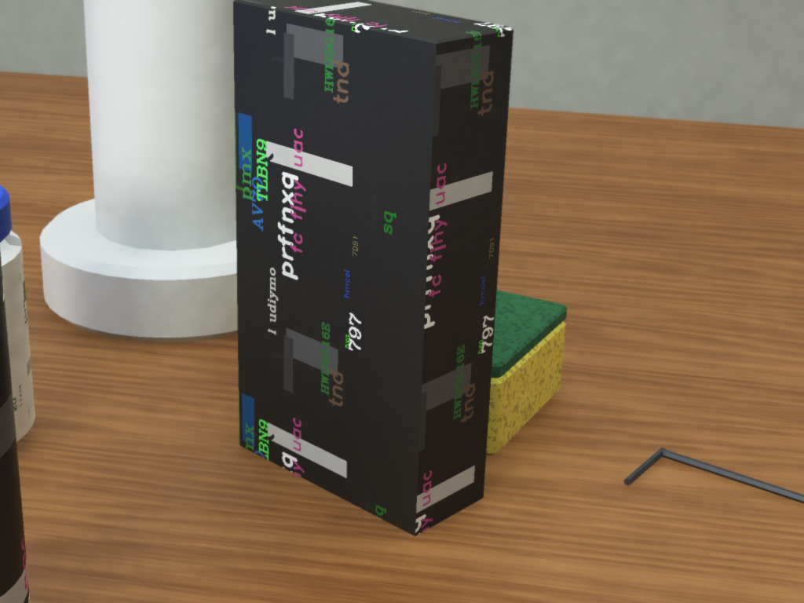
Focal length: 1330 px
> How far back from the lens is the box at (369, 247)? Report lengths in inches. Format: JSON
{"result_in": 16.6}
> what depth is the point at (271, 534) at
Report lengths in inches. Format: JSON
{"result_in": 17.4}
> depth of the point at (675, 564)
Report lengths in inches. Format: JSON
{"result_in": 17.1}
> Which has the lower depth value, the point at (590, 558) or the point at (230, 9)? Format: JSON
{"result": "point at (590, 558)"}
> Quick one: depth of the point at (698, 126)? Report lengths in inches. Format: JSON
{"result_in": 38.5}
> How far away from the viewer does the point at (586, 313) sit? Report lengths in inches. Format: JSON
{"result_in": 24.9}
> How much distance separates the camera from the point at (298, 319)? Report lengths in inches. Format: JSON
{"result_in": 17.9}
